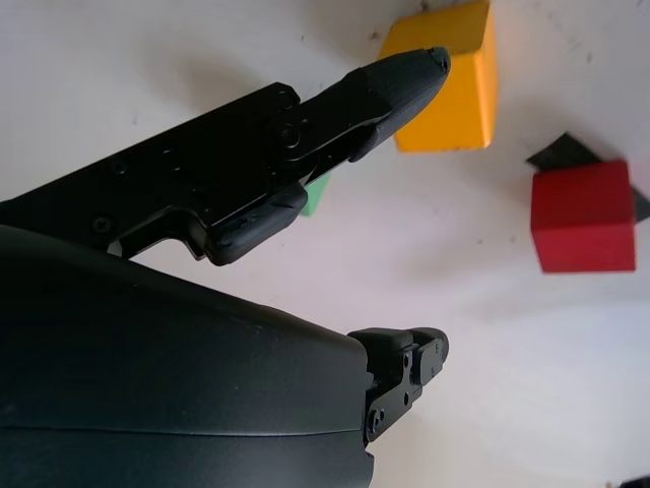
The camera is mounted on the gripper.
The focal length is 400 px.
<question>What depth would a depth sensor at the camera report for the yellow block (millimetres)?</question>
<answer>174</answer>
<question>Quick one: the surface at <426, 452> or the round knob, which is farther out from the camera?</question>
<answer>Not in the image</answer>
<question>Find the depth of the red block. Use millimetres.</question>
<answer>213</answer>
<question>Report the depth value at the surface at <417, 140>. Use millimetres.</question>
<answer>199</answer>
